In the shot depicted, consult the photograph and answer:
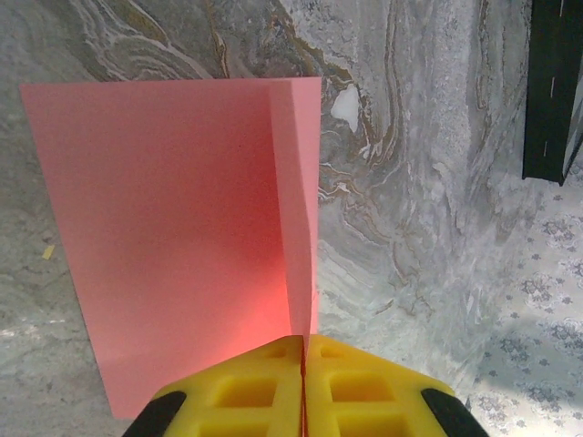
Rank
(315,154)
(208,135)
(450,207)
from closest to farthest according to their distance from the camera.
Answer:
(208,135)
(315,154)
(450,207)

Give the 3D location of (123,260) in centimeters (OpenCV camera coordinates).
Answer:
(-4.9, 1.2, 10.1)

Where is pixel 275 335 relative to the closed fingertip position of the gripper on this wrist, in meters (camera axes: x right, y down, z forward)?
(-0.010, 0.014, 0.057)

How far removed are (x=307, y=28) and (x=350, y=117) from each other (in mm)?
45

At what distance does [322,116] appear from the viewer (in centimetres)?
14.9

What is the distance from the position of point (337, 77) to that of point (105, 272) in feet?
0.37

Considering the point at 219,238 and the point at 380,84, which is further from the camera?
the point at 380,84

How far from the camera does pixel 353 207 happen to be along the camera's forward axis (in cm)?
18.6

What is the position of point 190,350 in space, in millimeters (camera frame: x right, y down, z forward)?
(-37, 46, 126)

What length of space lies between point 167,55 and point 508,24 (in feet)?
0.94

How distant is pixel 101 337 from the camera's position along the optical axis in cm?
10.5

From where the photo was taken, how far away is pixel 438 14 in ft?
0.64

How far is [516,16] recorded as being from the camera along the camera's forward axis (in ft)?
0.92

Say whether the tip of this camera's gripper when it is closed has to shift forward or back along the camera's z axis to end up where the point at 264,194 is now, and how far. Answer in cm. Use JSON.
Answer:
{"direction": "forward", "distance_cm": 3.2}

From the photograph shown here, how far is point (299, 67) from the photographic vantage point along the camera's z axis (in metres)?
0.13

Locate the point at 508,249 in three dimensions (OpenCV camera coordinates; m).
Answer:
(0.306, 0.044, 0.510)

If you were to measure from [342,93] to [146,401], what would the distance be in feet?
0.47

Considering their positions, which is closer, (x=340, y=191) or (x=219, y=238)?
(x=219, y=238)

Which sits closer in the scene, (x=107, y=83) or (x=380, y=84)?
(x=107, y=83)

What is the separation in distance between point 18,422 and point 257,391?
0.07 metres

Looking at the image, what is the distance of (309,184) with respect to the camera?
0.509ft

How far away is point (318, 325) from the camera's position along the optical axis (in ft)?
0.63

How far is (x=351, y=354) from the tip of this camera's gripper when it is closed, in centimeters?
2.0

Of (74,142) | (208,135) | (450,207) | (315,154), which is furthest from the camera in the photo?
(450,207)

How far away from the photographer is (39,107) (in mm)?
80

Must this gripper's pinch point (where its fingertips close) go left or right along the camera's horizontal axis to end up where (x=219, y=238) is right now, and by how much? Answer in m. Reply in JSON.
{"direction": "left", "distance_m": 0.027}

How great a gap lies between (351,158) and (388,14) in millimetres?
68
